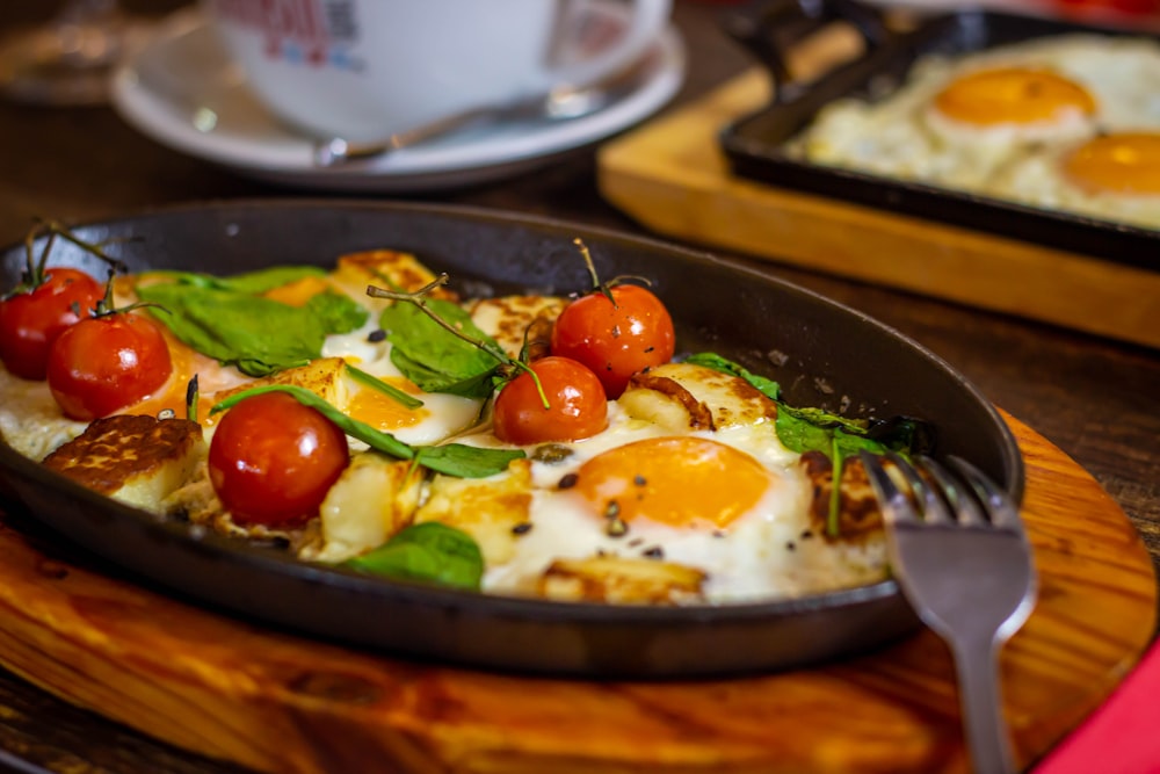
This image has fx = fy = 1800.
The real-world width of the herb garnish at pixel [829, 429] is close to 1.0 inches.
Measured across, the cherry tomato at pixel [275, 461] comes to 1.1 inches.
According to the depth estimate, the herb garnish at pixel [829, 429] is 15.5 inches from the camera.
